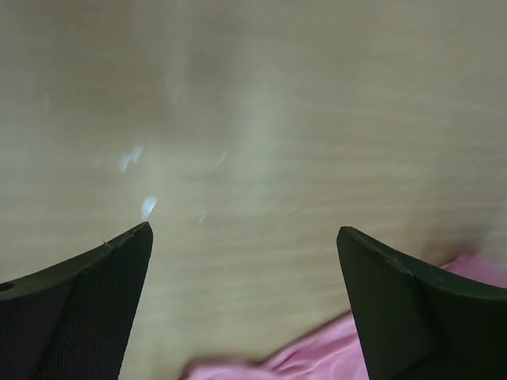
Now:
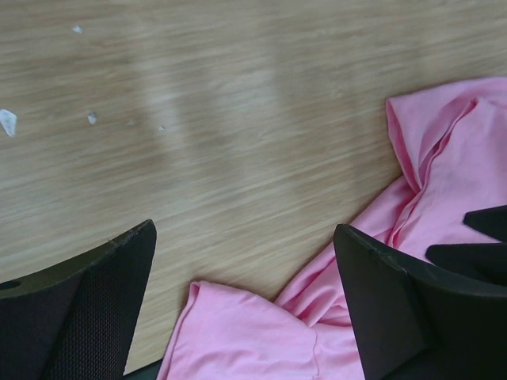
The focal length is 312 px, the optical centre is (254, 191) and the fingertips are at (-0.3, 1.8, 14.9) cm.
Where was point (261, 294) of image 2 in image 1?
[251, 359]
